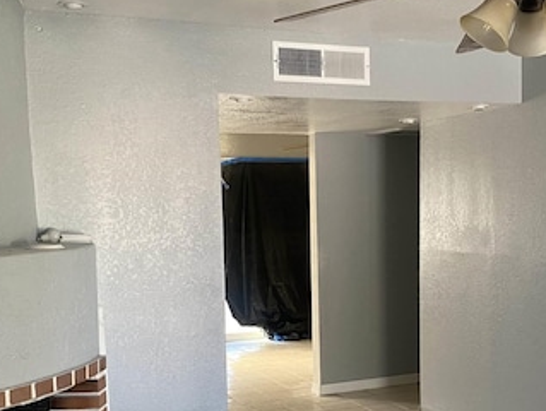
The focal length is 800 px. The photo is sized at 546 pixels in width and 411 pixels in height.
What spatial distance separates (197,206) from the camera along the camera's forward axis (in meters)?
3.79

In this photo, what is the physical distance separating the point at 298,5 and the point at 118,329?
5.34 ft

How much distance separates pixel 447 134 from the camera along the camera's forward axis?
5.17m

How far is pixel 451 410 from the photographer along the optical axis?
5163mm

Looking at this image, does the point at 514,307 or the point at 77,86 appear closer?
the point at 77,86

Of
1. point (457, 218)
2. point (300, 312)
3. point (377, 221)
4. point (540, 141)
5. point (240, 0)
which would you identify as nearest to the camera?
point (240, 0)

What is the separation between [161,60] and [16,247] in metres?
1.13

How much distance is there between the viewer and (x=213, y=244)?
3804mm

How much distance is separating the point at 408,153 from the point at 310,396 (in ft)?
6.90

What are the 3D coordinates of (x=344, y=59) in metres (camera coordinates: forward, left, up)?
(4.04, -0.36, 0.72)

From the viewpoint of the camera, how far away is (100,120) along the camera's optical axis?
3.63 m

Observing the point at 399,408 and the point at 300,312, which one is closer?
the point at 399,408

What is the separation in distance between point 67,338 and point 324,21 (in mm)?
1832

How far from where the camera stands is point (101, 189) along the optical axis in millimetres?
3629

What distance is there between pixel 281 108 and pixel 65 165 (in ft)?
4.41

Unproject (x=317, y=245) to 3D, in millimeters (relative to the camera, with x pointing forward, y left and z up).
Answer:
(6265, -351, -317)

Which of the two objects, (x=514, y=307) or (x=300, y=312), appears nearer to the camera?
(x=514, y=307)

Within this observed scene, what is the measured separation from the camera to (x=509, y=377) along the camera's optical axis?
14.9 ft

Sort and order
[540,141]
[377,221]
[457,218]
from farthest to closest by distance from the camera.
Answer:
[377,221], [457,218], [540,141]

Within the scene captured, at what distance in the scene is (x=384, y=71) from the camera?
163 inches

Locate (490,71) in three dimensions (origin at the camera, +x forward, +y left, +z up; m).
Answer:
(4.38, -1.19, 0.73)

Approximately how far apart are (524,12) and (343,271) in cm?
455

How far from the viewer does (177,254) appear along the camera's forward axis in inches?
148
